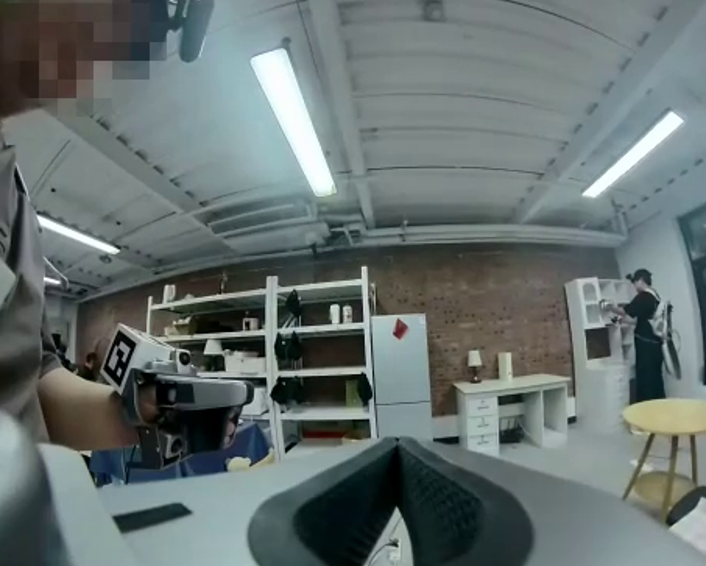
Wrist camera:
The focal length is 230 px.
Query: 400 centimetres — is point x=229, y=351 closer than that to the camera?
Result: Yes.
